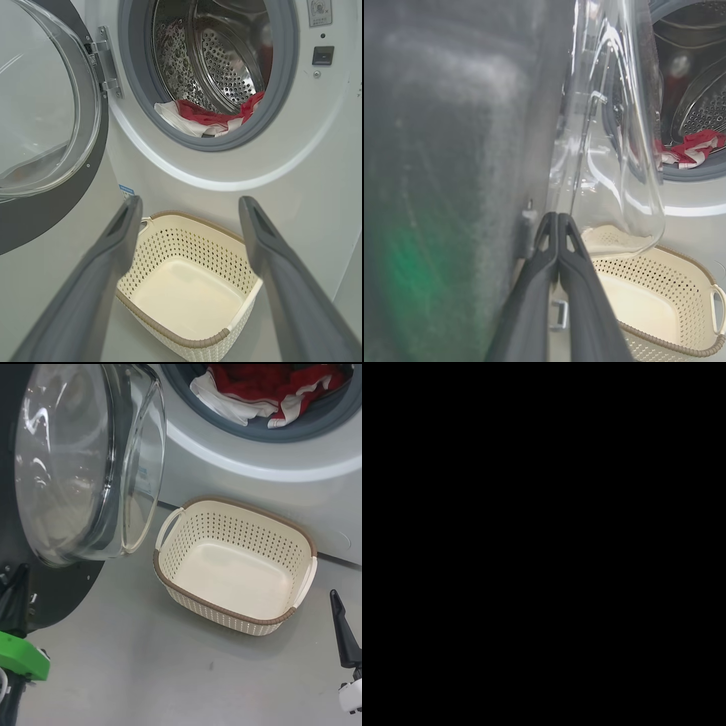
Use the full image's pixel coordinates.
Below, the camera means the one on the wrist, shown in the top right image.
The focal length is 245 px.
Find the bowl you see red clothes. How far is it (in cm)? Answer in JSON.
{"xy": [693, 149], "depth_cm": 45.8}
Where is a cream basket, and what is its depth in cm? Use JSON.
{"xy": [674, 274], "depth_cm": 51.6}
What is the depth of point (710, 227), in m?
0.49
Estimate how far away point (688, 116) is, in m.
0.44
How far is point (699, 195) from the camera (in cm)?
46.9
